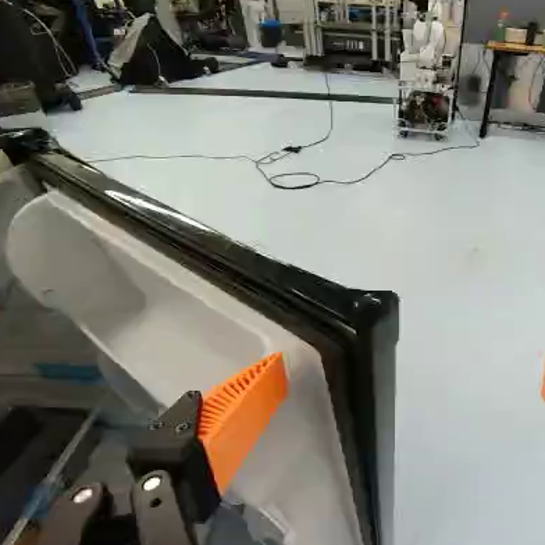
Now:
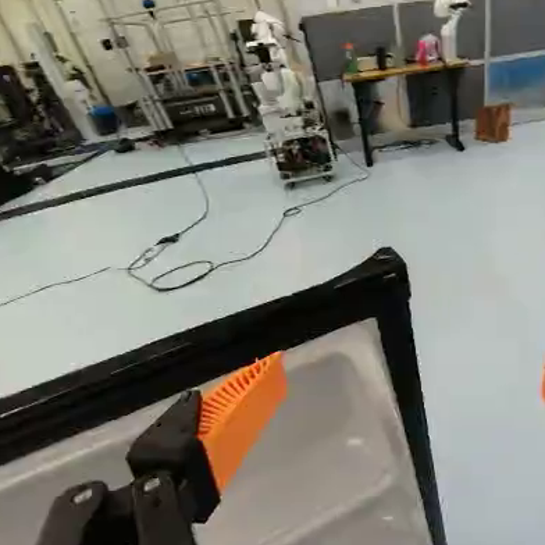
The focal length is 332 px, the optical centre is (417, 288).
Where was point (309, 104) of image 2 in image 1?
[446, 62]
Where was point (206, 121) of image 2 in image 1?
[352, 57]
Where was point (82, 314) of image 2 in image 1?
[214, 185]
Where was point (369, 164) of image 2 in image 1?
[481, 135]
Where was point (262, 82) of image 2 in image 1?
[412, 30]
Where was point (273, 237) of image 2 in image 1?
[373, 172]
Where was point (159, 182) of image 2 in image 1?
[297, 100]
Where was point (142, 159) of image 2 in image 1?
[290, 76]
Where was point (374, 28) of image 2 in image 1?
[536, 2]
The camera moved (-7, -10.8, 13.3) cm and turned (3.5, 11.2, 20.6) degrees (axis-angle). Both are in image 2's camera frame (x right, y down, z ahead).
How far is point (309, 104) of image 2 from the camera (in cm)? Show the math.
Match in image 1: (446, 62)
Lens distortion: small
Corrected for the turn = (446, 62) rotated by (-3.5, -11.2, -20.6) degrees = (305, 101)
Disparity in x = 305 − 309 = -4 px, too small to triangulate
Depth ≈ 270.7 cm
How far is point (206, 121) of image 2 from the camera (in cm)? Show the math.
Match in image 1: (352, 57)
Lens distortion: small
Corrected for the turn = (352, 57) rotated by (-3.5, -11.2, -20.6) degrees = (207, 118)
Disparity in y = 118 − 121 = -3 px, too small to triangulate
Depth ≈ 472.5 cm
